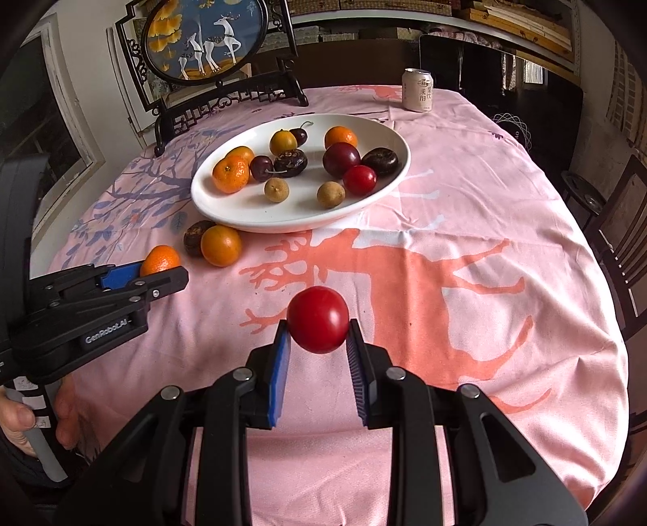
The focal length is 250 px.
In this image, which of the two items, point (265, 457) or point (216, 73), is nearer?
point (265, 457)

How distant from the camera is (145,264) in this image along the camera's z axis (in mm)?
158

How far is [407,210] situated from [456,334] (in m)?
0.126

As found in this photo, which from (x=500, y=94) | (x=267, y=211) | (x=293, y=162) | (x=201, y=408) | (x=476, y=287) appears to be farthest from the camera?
(x=500, y=94)

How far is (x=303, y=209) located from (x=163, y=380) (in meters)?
0.198

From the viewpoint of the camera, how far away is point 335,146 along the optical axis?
0.791 ft

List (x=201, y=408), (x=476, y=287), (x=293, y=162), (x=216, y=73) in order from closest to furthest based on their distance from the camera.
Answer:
(x=201, y=408)
(x=476, y=287)
(x=293, y=162)
(x=216, y=73)

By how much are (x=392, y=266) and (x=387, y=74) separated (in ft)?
3.760

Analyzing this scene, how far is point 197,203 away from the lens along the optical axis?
0.732 ft

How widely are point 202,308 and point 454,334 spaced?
0.638 feet

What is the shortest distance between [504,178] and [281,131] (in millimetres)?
296

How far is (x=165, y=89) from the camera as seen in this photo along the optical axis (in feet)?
3.630

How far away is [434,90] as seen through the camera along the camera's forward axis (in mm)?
511

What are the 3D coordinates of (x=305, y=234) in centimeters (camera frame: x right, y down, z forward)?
(-1.3, -2.7, 22.1)

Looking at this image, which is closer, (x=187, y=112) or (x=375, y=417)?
(x=375, y=417)

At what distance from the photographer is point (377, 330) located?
0.160 metres

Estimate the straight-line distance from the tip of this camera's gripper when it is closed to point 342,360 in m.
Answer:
0.036

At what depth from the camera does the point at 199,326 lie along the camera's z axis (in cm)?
17.8

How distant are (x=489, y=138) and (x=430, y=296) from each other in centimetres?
33.6

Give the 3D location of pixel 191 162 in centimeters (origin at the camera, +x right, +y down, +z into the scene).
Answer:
(-23.1, -18.3, 37.8)

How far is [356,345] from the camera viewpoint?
10.1cm

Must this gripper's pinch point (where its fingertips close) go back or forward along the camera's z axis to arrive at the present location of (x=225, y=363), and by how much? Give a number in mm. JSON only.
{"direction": "forward", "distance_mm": 28}

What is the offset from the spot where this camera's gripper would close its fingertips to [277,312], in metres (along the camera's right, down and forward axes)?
(-0.033, -0.001, 0.051)

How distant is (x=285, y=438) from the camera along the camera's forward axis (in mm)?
121

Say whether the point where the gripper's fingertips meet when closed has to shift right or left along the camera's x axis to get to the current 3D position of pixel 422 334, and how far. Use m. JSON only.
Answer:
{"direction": "right", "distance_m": 0.068}

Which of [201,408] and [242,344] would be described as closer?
[201,408]

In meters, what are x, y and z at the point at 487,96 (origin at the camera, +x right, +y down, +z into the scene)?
(1.640, -1.636, 1.595)
